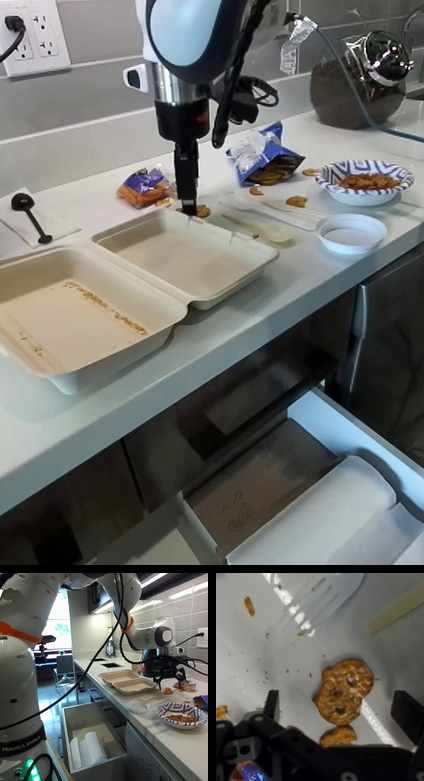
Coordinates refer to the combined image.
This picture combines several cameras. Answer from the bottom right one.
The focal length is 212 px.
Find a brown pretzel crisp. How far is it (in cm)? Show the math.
Location: (345, 691)
Endpoints: (321, 679), (362, 699)
Size in the image = √((362 − 321)² + (699 − 679)²) = 46 px
Physical size ≈ 3.7 cm
Distance from the camera = focal length × physical size / size in the image = 212 × 3.7 / 46 = 17.1 cm
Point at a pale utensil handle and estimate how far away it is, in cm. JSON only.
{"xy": [408, 602], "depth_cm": 14.3}
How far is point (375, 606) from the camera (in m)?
0.15
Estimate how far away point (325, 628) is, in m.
0.16
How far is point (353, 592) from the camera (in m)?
0.14
